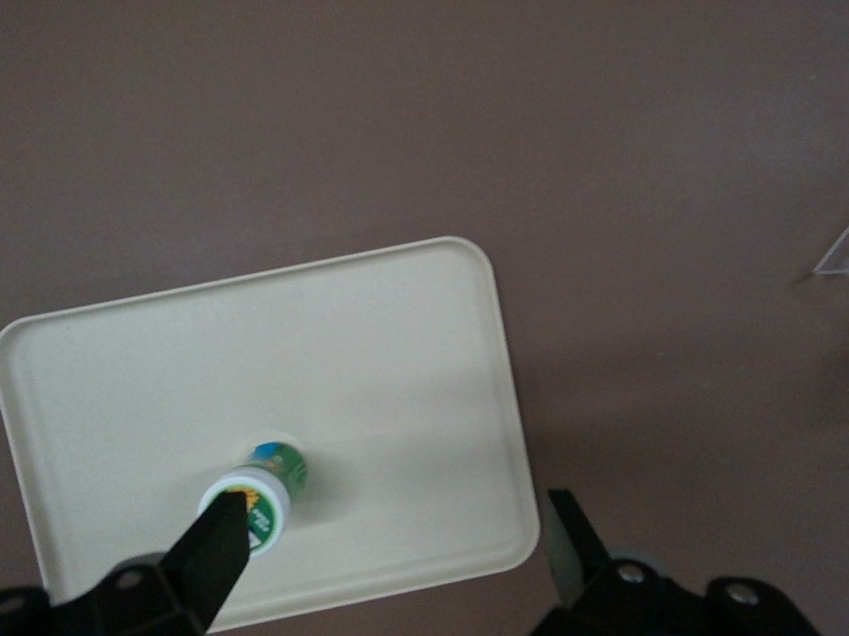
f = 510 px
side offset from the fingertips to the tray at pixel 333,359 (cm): left by 6.7
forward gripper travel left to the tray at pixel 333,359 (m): 0.245
